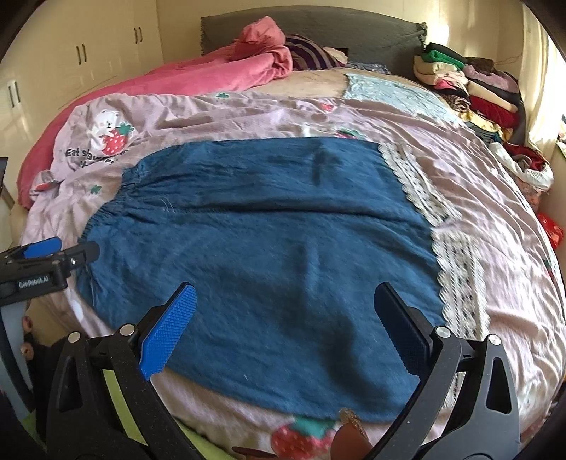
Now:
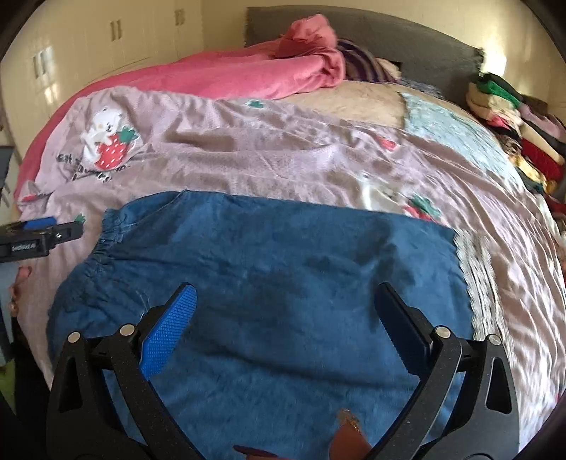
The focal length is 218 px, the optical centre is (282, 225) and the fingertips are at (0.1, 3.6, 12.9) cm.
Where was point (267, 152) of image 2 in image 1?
[236, 118]
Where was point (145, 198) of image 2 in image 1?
[155, 153]
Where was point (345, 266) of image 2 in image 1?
[293, 160]
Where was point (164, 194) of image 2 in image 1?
[170, 148]
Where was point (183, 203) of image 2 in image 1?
[185, 150]
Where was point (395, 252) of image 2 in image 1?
[325, 150]
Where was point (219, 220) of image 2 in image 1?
[210, 154]
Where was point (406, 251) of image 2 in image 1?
[335, 151]
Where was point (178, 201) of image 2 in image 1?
[181, 149]
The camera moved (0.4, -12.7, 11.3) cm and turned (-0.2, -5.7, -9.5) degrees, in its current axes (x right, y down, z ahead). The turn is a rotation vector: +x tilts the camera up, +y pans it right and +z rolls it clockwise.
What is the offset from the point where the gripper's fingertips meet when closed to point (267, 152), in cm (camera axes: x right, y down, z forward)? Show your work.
In image 1: (236, 118)
Lens distortion: too large to triangulate
Estimated depth ≈ 30.4 cm
Right of the camera ≈ -2.1 cm
Down from the camera ≈ -10.7 cm
From the fingertips = (right, down, depth) − fingertips = (-2.1, -10.7, 30.4) − (0.1, 3.6, 12.9) = (-2.2, -14.3, 17.5) cm
Would the fingertips close on that exact spot? no
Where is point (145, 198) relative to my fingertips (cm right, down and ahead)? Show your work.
In image 1: (155, 153)
Lens distortion: too large to triangulate
Estimated depth ≈ 23.0 cm
Right of the camera ≈ -16.9 cm
Down from the camera ≈ -3.4 cm
From the fingertips = (right, down, depth) − fingertips = (-16.9, -3.4, 23.0) − (0.1, 3.6, 12.9) = (-17.0, -7.0, 10.1) cm
Would the fingertips close on that exact spot? no
